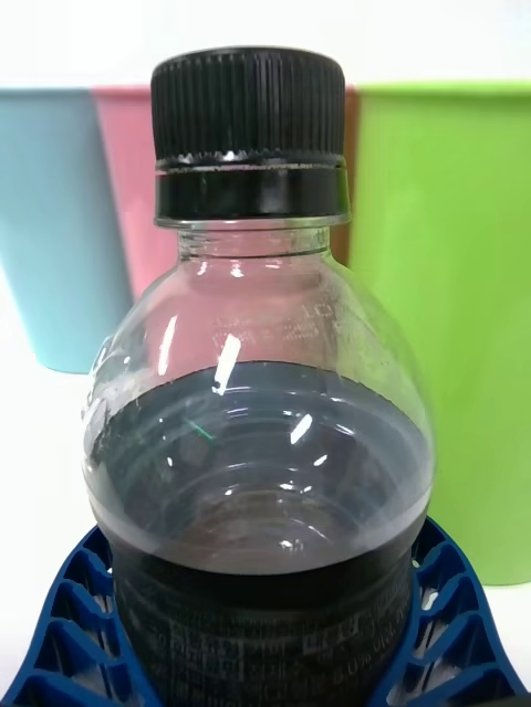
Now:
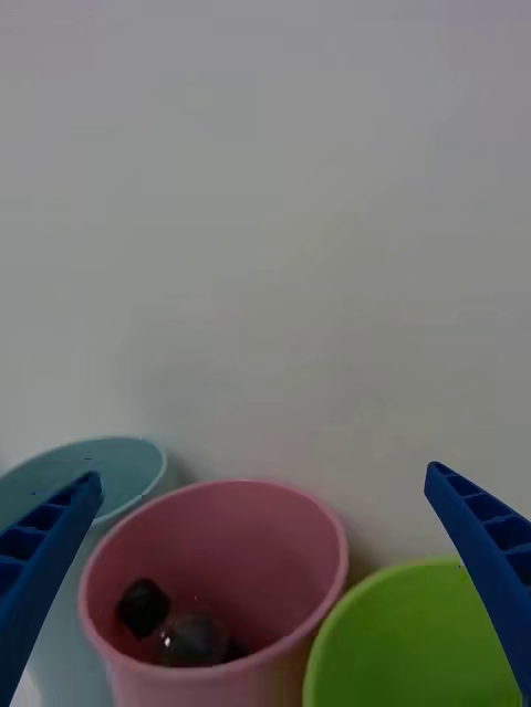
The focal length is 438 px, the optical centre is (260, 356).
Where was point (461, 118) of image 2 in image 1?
out of view
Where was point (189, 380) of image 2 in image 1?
out of view
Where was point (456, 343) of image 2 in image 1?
out of view
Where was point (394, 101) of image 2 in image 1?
out of view
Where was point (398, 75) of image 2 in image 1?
out of view
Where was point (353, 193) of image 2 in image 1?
out of view
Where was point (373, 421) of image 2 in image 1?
out of view
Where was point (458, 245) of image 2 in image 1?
out of view
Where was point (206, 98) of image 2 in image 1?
out of view
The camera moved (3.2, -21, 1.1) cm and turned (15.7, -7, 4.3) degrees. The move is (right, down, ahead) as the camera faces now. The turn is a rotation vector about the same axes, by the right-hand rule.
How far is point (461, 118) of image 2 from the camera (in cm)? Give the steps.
In image 1: out of view, so can't triangulate
Estimated depth ≈ 20.7 cm
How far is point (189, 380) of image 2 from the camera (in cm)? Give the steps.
In image 1: out of view, so can't triangulate
Estimated depth ≈ 38.9 cm
